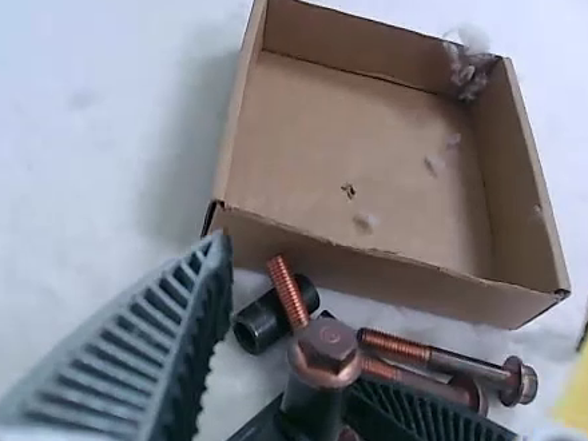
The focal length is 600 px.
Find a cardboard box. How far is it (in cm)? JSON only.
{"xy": [397, 191], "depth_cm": 33.2}
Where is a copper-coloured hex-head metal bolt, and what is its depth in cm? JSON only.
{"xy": [279, 271], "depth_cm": 24.6}
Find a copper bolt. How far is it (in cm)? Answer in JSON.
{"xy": [460, 389], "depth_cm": 25.1}
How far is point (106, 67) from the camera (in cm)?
34.9
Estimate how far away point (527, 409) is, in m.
0.27
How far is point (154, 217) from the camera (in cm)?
28.7
